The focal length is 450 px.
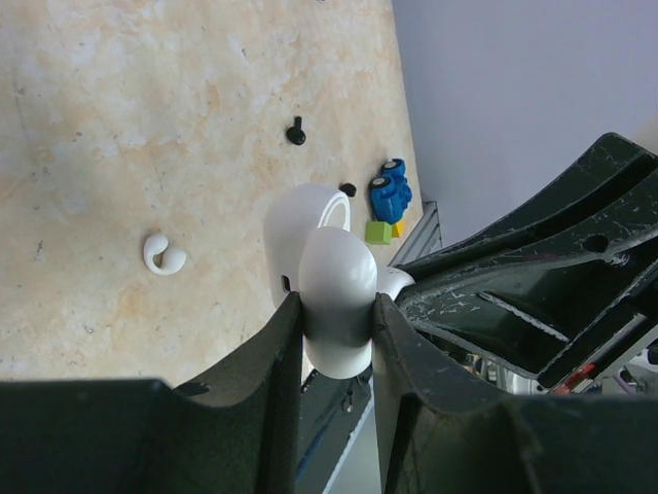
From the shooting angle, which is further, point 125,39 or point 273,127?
point 273,127

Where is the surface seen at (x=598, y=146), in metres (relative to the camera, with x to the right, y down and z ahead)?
(0.115, -0.043, 0.185)

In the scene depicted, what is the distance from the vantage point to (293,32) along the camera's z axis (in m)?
0.425

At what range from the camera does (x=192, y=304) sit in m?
0.317

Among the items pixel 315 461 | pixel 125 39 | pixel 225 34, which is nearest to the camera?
pixel 125 39

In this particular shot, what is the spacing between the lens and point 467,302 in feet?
0.565

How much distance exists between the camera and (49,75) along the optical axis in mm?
231

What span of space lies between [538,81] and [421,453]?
0.714 meters

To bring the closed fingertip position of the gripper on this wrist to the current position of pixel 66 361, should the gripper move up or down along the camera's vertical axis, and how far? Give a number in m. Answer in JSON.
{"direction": "down", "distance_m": 0.042}

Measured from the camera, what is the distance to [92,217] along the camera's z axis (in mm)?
252

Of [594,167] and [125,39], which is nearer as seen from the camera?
[594,167]

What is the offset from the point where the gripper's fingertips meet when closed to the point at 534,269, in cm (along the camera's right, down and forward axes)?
(7.3, -1.1, 1.5)

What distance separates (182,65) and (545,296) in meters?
0.271

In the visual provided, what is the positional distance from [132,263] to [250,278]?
11.3cm

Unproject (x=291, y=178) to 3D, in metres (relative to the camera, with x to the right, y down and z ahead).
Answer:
(-0.035, -0.065, 0.423)

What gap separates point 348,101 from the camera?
1.718ft

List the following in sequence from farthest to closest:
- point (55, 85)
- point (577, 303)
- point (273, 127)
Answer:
point (273, 127), point (55, 85), point (577, 303)

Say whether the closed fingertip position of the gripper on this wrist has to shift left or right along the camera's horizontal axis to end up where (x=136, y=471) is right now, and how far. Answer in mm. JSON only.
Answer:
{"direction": "left", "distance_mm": 17}

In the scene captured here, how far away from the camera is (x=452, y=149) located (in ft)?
2.479

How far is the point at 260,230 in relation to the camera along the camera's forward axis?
38.1 centimetres

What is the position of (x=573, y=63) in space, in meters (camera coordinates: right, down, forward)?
(0.348, -0.261, 0.619)

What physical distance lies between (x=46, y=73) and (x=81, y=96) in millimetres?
20

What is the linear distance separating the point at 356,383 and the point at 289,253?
16.77 inches

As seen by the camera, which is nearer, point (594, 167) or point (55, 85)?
point (594, 167)

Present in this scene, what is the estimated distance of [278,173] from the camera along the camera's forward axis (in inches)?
15.88

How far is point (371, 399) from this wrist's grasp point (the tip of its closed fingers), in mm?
461

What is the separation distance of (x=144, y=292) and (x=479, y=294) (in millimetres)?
207
